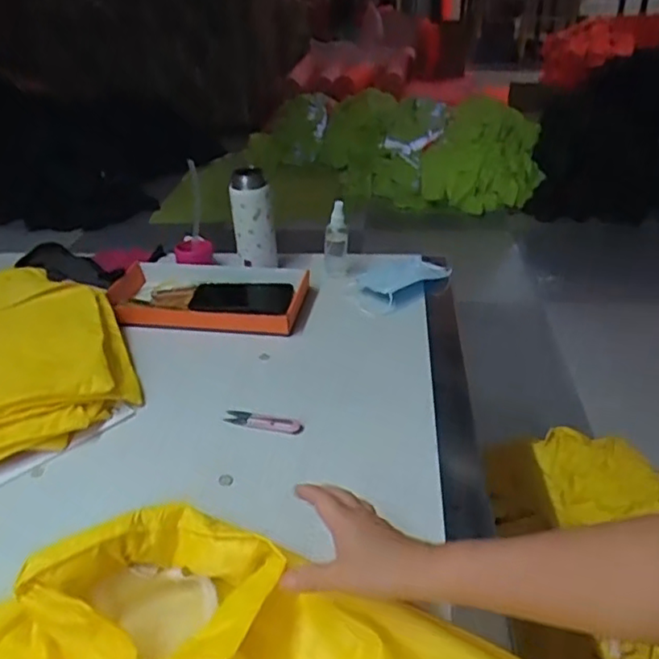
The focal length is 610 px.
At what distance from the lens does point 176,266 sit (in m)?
1.090

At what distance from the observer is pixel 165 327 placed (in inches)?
37.05

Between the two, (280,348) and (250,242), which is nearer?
(280,348)

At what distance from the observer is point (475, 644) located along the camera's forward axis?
0.488 metres

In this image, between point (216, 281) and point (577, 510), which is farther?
point (577, 510)

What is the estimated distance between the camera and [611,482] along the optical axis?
46.18 inches

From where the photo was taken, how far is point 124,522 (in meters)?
0.534

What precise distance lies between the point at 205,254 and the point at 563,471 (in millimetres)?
888

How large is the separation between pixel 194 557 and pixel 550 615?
29.7cm

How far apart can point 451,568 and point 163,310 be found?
64.7cm

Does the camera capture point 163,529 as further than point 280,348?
No

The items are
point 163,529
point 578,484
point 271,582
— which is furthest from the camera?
point 578,484

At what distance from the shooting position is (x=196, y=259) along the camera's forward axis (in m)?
1.089

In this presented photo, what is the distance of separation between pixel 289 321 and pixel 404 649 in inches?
21.17

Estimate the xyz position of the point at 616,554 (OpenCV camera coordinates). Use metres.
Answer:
(0.186, 0.146, 0.397)

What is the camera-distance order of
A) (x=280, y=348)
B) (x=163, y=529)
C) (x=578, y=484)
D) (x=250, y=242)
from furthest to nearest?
(x=578, y=484) > (x=250, y=242) > (x=280, y=348) > (x=163, y=529)

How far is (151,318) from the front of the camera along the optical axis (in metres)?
0.950

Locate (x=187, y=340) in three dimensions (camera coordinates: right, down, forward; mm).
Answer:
(-215, 16, 926)

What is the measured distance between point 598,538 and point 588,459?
975mm

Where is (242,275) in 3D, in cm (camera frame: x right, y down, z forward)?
(-14.9, -9.2, 105.5)

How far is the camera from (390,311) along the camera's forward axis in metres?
0.957

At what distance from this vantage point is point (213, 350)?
2.997 ft

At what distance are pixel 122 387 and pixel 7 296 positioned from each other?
0.287 meters
